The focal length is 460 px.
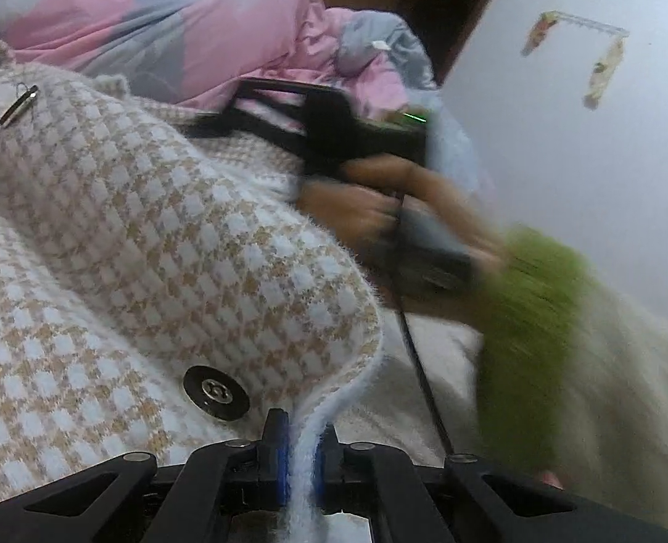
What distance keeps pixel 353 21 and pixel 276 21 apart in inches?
9.56

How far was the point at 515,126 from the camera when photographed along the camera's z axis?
5.996ft

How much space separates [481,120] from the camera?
1969 mm

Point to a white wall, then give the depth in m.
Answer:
(635, 171), 1.392 m

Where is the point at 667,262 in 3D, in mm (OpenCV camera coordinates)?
(1114, -61, 1255)

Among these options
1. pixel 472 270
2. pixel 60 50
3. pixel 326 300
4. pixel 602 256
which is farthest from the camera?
pixel 602 256

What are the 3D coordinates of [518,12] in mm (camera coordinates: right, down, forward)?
(922, -1294, 1900)

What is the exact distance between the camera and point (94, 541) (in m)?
0.057

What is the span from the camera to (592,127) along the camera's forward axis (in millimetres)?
1550

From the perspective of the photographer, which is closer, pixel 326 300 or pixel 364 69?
pixel 326 300

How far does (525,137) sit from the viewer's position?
5.836 feet

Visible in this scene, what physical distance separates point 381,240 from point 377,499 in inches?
7.76

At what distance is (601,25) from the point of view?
1.549 meters

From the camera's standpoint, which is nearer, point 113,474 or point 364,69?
point 113,474

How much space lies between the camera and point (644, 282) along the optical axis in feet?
4.271

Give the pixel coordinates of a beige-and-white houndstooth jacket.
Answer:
(80, 256)

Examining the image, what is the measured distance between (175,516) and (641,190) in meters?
1.751

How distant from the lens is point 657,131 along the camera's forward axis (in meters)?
1.335

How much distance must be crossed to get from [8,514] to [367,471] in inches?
2.94

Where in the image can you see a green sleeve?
(531, 331)

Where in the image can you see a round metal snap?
[216,393]
